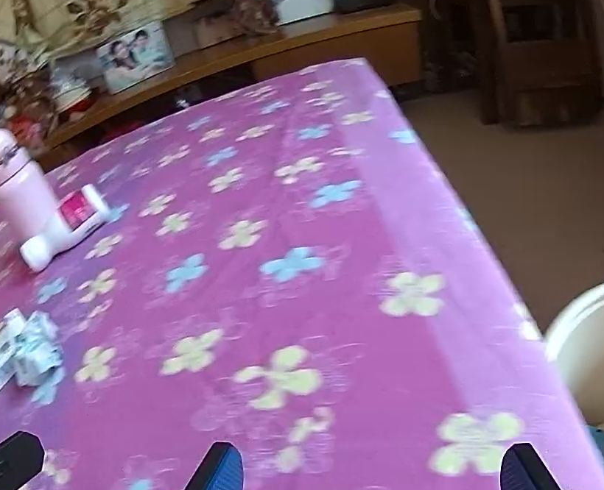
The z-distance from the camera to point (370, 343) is 10.0 in.
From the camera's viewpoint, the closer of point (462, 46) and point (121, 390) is point (121, 390).
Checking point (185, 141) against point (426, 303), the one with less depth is point (426, 303).
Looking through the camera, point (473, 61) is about 59.0 in away.
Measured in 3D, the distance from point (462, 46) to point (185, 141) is 52.0 in.
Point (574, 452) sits 6.5 in from the camera.
